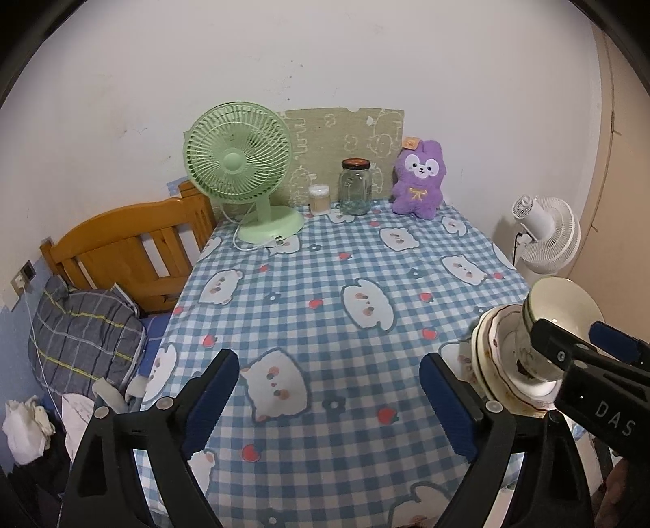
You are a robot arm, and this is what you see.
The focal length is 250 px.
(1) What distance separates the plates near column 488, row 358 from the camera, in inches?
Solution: Approximately 9.9 in.
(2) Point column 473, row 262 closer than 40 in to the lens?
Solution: Yes.
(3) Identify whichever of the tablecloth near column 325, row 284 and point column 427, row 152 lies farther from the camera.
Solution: Point column 427, row 152.
